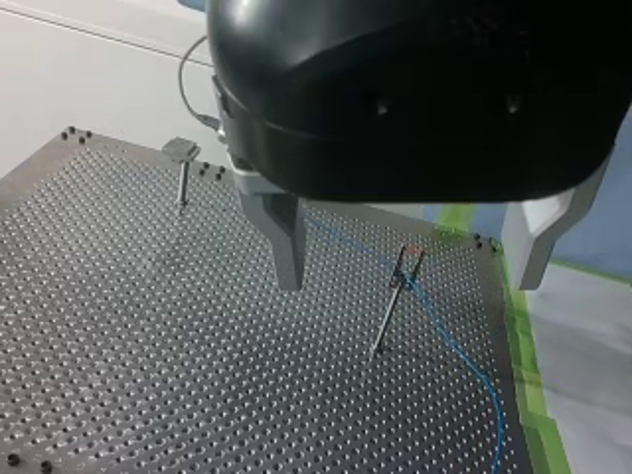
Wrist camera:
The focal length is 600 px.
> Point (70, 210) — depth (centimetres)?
91.4
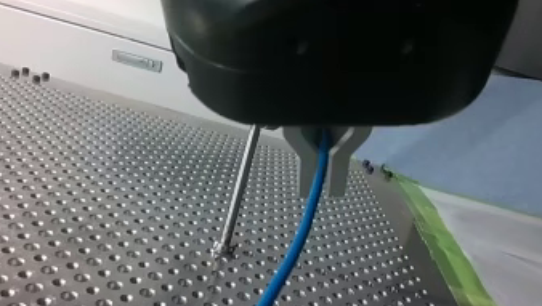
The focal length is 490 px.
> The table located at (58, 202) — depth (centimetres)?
38.5
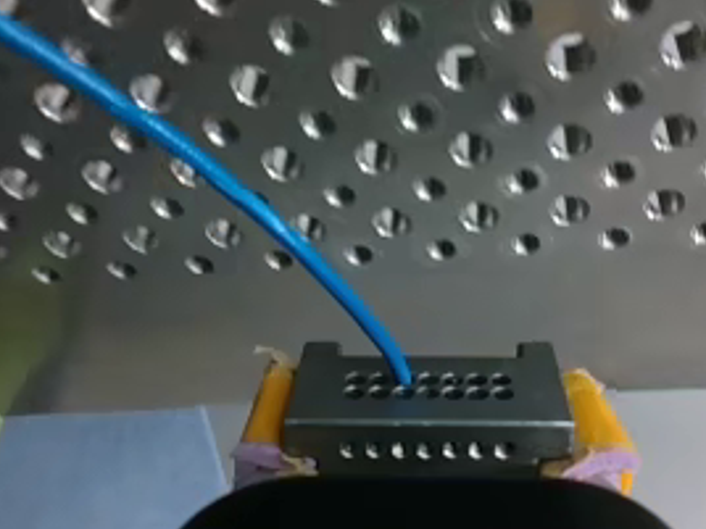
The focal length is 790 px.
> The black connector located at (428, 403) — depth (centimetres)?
11.3
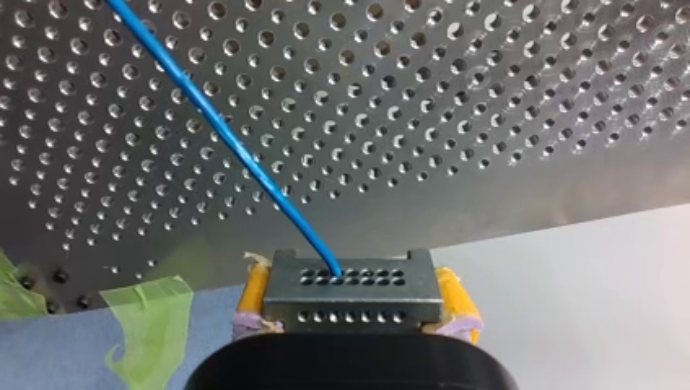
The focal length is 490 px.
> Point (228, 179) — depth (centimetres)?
32.3
